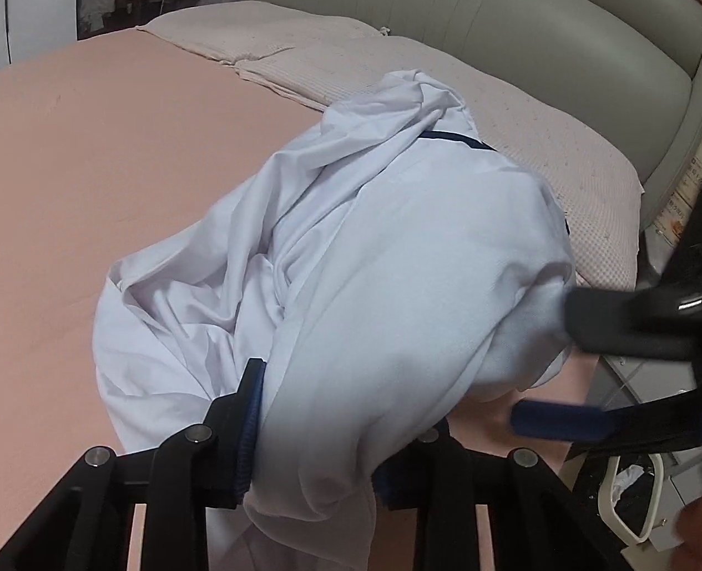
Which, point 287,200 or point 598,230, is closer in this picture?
point 287,200

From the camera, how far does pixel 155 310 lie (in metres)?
0.137

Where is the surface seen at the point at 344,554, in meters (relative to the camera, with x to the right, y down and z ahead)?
(0.001, 0.095, 0.094)

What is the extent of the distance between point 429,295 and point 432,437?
3.7 centimetres

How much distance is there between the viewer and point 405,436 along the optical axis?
0.075m

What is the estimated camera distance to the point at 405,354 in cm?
7.8

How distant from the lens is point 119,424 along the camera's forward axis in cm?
10.7

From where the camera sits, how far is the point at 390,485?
0.070 meters

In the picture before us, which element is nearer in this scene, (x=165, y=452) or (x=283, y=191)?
(x=165, y=452)

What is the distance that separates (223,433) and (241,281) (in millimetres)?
76

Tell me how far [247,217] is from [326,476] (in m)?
0.108

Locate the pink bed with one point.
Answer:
(10, 211)

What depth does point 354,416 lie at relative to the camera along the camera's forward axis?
0.077m

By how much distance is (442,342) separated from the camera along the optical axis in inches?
3.08

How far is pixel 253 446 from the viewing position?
3.20 inches

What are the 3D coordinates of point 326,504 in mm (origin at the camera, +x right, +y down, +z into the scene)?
(-5, 64, 85)

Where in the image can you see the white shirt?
[369,260]

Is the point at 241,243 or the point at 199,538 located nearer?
the point at 199,538

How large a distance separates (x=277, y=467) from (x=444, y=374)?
0.051 metres
